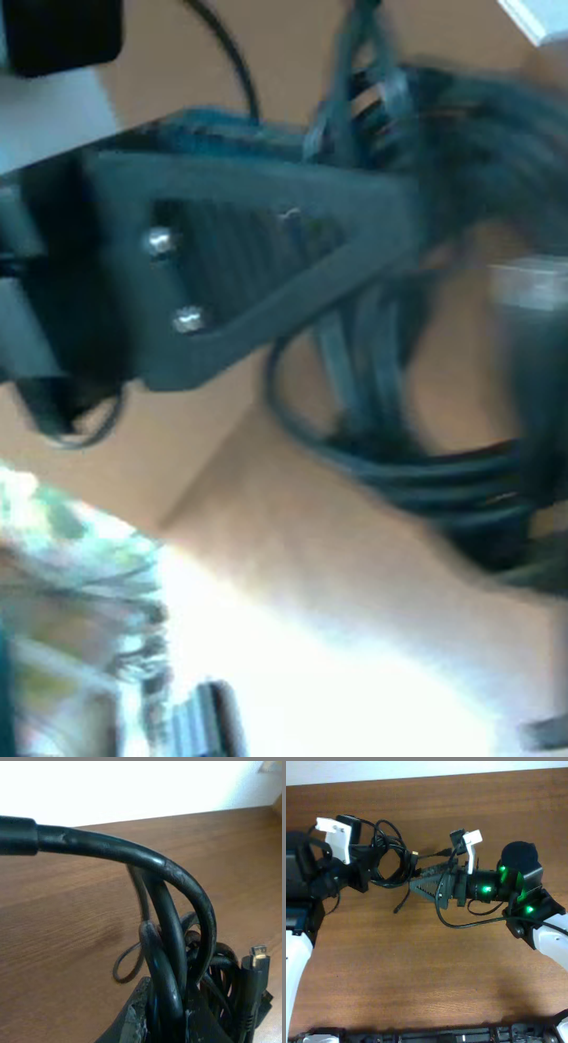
Tell me the distance between the camera and pixel (67, 1011). I need it in centimeters. No need to be exact. Number only. -> 33
distance camera pixel (268, 843)
I need it in centimeters. No need to be exact. Number only. -> 73
Please report the distance between the lens and pixel (267, 906). I need it in centimeters. No need to be exact. Number only. -> 55
How far away does pixel (51, 973) sit from the point where this was shot, in centimeters? No need to be exact. Number only. -> 35
As seen in the photo, which lies farther from the camera: pixel (75, 1030) or pixel (278, 979)? -> pixel (278, 979)
Straight-line distance, pixel (75, 1030) to pixel (21, 1007), in centimeters? No need to be exact. Number only. -> 7
Find the depth of pixel (21, 1007). I need it in centimeters. No need to be exact. Number only. -> 32
